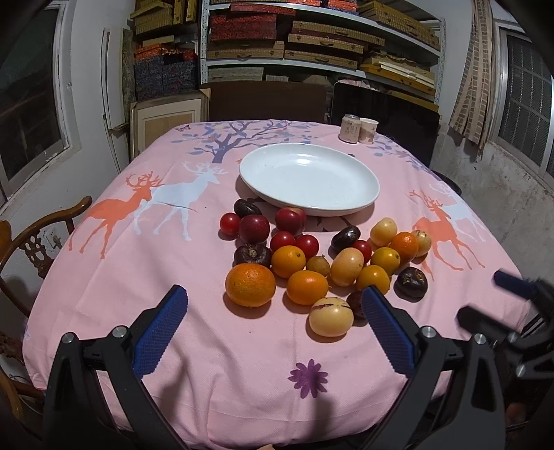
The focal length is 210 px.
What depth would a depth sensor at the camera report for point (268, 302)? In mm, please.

Looks like 206 millimeters.

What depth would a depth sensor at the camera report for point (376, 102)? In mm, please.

Looks like 1211 millimeters.

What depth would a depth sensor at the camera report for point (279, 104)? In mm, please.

Looks like 1312 millimeters.

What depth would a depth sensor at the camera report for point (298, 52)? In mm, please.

Looks like 1080 millimeters.

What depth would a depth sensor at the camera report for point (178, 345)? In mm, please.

Looks like 153 millimeters.

